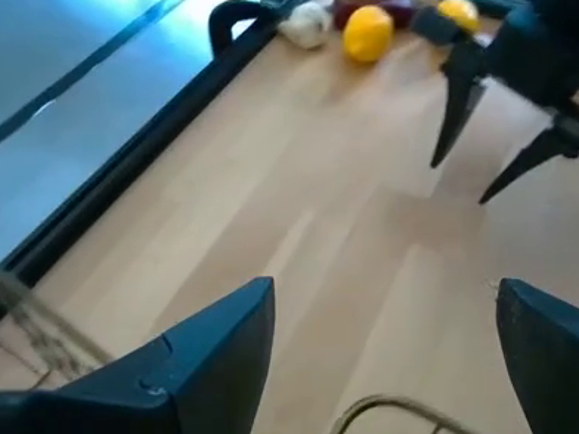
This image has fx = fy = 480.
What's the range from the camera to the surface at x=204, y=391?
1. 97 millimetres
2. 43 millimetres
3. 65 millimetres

3

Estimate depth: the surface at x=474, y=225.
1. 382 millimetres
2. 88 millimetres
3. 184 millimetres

1

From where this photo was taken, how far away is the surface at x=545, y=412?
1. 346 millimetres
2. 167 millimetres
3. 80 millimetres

3

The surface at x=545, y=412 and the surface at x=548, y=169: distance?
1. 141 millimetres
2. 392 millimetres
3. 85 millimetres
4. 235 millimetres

2

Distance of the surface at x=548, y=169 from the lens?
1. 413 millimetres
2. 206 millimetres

1

